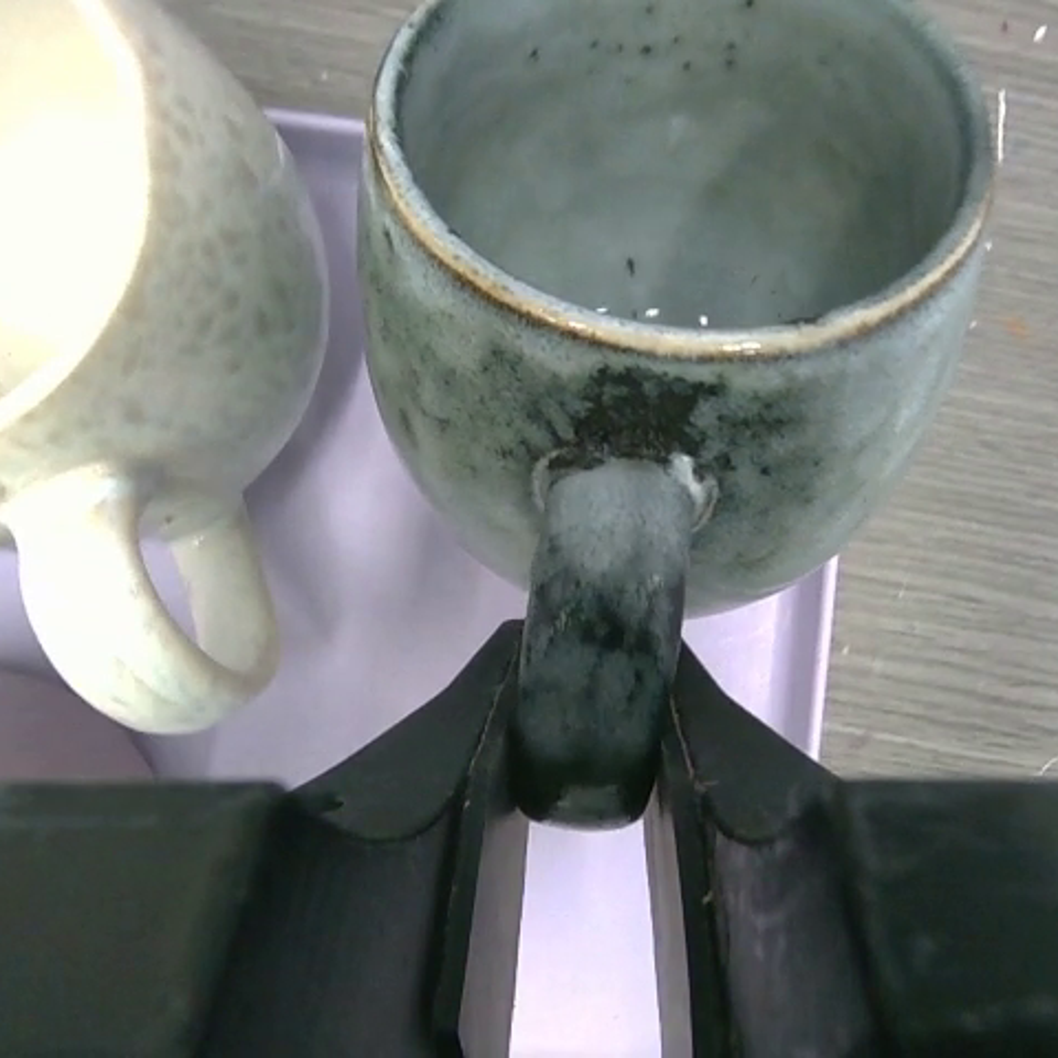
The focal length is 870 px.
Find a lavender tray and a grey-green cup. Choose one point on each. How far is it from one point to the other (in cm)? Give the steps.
Lavender tray: at (770, 662), depth ≈ 20.1 cm
Grey-green cup: at (677, 287), depth ≈ 14.6 cm
Offset across the image ≈ 7.6 cm
Depth offset = 20.1 - 14.6 = 5.5 cm
Total distance = sqrt(offset across the image^2 + depth offset^2) = sqrt(7.6^2 + 5.5^2) = 9.4 cm
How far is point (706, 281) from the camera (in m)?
0.143
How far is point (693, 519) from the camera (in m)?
0.106
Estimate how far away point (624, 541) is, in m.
0.101
